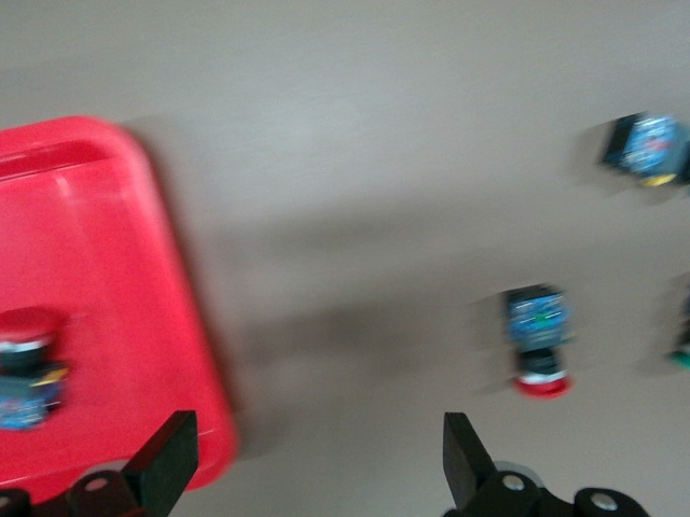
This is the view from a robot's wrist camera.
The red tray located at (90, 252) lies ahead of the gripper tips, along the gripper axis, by 13.1 centimetres.
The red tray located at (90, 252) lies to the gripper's left.
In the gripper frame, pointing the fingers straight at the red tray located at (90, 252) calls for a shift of 17.1 centimetres to the left and 5.8 centimetres up.
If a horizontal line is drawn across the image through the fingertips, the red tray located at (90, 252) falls above it.
